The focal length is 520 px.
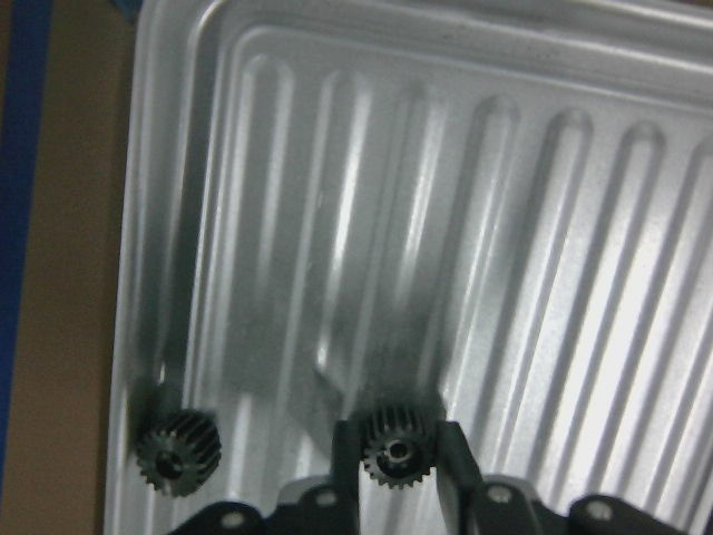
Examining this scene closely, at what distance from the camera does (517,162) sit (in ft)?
0.459

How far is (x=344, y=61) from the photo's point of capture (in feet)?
0.438

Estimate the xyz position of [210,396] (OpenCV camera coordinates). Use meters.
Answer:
(-0.044, 0.038, 0.154)

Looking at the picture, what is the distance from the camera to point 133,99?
13.6cm

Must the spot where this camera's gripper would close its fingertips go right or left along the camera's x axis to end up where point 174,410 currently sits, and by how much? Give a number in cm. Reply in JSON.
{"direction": "left", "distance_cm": 6.6}

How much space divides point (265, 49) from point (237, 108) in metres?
0.017

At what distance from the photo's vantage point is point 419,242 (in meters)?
0.145

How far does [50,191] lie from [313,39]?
3.23 inches

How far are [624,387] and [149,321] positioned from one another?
141 millimetres

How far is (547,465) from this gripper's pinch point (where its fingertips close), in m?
0.047

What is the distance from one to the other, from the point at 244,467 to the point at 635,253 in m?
0.132

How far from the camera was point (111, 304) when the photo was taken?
148 millimetres

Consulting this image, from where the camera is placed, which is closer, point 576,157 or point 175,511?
point 576,157

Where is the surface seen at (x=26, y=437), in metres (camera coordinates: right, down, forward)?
(-0.102, 0.052, 0.158)

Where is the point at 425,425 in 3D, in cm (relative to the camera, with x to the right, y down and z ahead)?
(2.0, 4.6, 15.3)

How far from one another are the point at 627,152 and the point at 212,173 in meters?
0.112

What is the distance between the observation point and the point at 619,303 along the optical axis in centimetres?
15.0

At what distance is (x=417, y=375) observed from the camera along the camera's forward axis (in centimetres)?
15.4

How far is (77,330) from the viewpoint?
150mm

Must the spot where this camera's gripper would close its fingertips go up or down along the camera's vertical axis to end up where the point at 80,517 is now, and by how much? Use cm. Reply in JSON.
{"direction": "down", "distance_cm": 2.2}

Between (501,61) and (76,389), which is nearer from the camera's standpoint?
(501,61)

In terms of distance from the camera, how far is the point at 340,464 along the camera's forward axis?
127mm

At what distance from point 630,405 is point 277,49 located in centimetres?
14.4

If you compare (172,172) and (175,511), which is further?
(175,511)

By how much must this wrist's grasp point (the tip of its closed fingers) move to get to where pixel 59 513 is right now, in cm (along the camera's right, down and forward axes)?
(-10.7, 2.1, 0.4)
